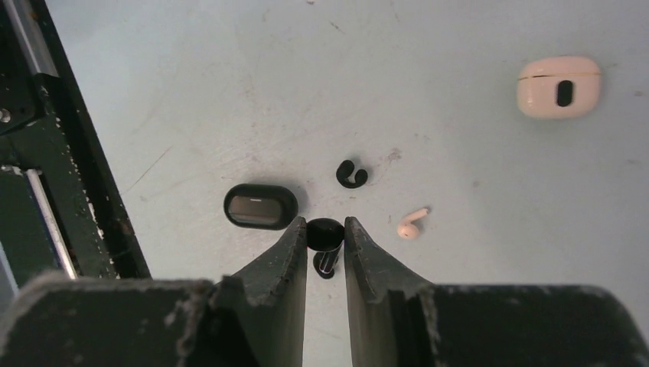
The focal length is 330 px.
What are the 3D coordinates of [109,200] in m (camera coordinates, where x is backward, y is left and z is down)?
(-0.345, 0.231, 0.018)

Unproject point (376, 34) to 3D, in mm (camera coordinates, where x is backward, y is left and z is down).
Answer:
(-279, -42, -127)

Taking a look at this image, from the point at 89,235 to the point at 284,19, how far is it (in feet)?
0.956

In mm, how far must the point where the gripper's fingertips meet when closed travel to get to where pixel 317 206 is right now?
148

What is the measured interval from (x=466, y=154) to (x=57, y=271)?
1.395 feet

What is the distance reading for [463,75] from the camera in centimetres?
27.0

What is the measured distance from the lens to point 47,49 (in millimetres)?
340

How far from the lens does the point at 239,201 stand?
0.935 feet

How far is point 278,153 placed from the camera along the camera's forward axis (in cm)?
30.0

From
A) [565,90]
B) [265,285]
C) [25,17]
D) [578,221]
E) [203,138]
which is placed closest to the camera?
[265,285]

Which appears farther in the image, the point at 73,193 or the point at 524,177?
the point at 73,193

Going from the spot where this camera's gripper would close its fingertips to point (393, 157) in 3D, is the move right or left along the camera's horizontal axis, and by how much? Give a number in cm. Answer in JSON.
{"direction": "right", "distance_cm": 5.8}

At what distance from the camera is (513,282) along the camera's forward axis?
0.274 m

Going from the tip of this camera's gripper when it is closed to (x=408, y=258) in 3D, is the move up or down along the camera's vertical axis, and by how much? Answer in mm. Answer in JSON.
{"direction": "down", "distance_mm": 47}

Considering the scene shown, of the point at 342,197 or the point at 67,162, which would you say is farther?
the point at 67,162

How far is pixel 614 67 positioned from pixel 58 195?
52.0cm

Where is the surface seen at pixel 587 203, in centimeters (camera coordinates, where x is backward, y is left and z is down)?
(-26.1, -20.8, 1.6)

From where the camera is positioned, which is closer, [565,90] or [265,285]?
[265,285]

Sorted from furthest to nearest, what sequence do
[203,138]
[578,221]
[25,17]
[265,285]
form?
[25,17], [203,138], [578,221], [265,285]

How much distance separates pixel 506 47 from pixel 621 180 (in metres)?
0.138

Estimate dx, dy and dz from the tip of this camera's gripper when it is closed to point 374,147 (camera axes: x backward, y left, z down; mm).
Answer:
(-136, -42, -50)

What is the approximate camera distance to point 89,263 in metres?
0.339

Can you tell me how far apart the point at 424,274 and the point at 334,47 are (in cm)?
21.2

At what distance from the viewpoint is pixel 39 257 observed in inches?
13.59

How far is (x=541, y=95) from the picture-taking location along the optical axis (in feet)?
0.792

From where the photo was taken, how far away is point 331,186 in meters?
0.294

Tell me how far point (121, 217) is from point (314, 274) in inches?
8.48
